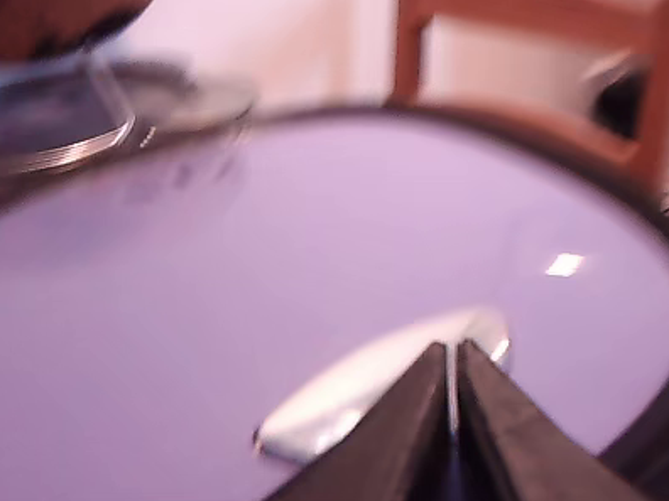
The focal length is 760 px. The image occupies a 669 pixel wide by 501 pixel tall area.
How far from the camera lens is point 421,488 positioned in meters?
0.097

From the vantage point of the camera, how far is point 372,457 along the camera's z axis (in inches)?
3.67

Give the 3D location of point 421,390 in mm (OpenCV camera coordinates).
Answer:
(13, 20, 111)

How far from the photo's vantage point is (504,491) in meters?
0.086

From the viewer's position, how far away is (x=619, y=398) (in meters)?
0.154

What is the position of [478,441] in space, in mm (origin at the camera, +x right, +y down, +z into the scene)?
(19, 25, 102)

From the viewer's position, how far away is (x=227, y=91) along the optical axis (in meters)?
0.613

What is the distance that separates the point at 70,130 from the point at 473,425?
1.651ft

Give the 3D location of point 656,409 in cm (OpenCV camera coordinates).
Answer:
(6.4, 3.2, 15.0)

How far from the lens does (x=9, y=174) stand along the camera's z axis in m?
0.497

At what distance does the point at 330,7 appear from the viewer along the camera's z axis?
82.8 cm

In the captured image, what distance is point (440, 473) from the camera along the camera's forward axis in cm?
11.3

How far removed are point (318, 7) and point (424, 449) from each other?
77.7cm

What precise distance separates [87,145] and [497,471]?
480mm

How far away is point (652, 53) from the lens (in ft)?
2.012

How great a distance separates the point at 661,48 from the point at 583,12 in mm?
81

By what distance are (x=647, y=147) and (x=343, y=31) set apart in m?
0.372

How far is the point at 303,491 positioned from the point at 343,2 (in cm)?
80.8
